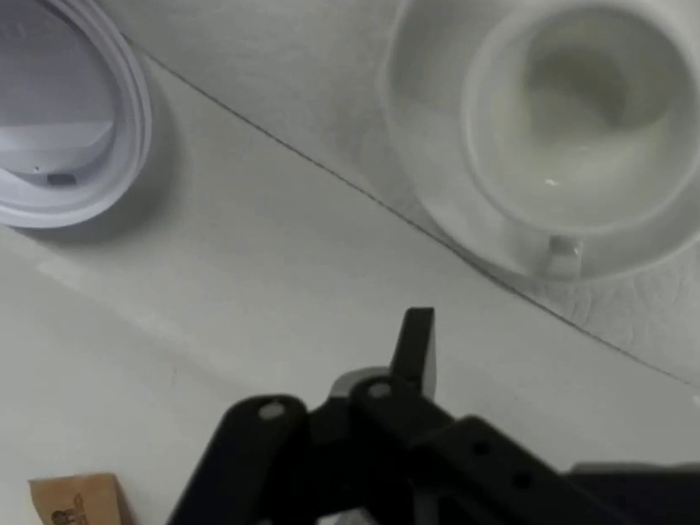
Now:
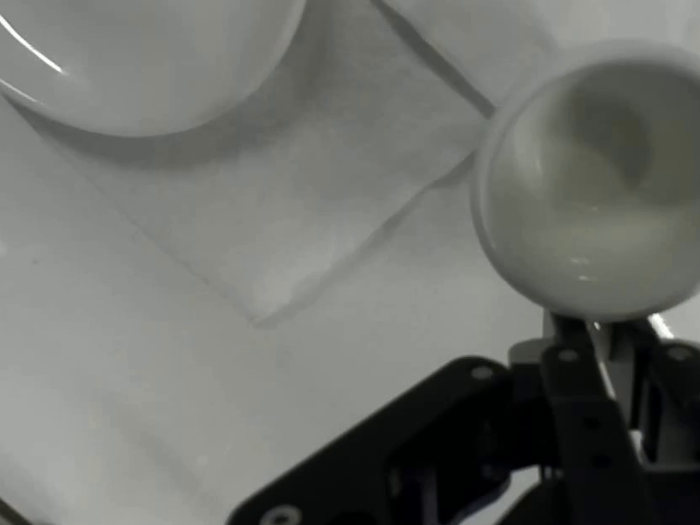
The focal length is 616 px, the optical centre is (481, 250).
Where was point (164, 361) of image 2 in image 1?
[636, 454]
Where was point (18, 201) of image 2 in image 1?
[495, 353]
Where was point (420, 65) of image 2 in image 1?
out of view
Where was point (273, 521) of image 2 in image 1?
on the gripper
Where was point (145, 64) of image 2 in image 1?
[622, 210]
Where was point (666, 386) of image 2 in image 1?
on the gripper
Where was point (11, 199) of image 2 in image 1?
[489, 352]
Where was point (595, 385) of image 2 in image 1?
on the gripper
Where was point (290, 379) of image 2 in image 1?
out of view
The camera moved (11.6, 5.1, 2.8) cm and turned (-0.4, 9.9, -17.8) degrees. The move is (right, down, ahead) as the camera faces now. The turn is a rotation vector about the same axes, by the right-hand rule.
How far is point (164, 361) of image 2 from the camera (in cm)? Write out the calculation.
In image 1: (636, 454)
Lens distortion: small
Without the rotation = (636, 454) rotated by (0.4, -9.9, 17.8) degrees = (461, 466)
Parallax in x = 461 - 164 = 297 px
Pixels from centre = 461 - 481 = -20 px
Depth = (focal length * move right - pixels from centre * move ahead) / parallax = (616 * 11.6 - (-20) * 2.8) / 297 = (7145.6 - (-56)) / 297 = 7201.6 / 297 = 24.2 cm
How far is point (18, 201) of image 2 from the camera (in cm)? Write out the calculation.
In image 1: (495, 353)
Lens distortion: small
Without the rotation = (495, 353) rotated by (0.4, -9.9, 17.8) degrees = (357, 333)
Parallax in x = 357 - 18 = 339 px
Pixels from centre = 357 - 481 = -124 px
Depth = (focal length * move right - pixels from centre * move ahead) / parallax = (616 * 11.6 - (-124) * 2.8) / 339 = (7145.6 - (-347.2)) / 339 = 7492.8 / 339 = 22.1 cm
